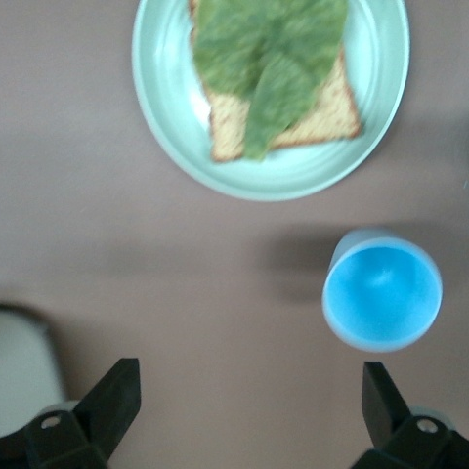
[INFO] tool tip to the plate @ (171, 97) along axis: 14 cm
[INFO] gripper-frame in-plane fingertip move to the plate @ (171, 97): 7 cm to the left; 16 cm up
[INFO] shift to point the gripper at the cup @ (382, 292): 10 cm to the right; 0 cm up
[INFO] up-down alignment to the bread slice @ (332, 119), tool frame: 14 cm up
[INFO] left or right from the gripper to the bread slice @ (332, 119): right
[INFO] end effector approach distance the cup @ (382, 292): 16 cm
